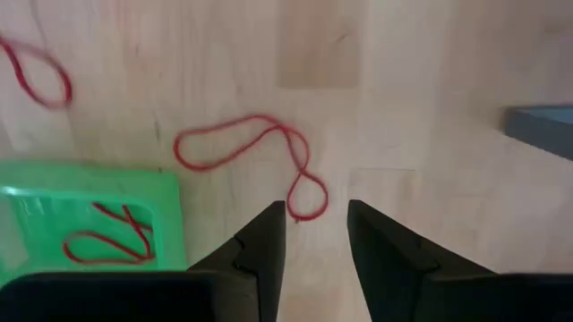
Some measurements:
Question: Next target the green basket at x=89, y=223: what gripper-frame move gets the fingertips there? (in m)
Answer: left 0.161 m; down 0.064 m; forward 0.091 m

